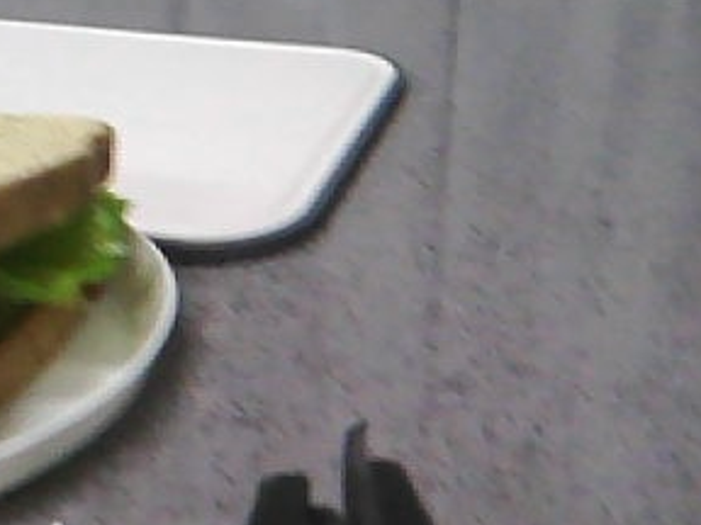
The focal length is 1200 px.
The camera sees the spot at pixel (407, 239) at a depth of 44.7 centimeters.
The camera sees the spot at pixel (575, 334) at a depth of 38.8 centimeters.
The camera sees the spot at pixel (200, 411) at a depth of 34.3 centimeters.
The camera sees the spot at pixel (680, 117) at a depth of 56.6 centimeters.
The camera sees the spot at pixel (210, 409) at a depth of 34.4 centimeters.
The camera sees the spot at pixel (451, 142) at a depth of 53.5 centimeters.
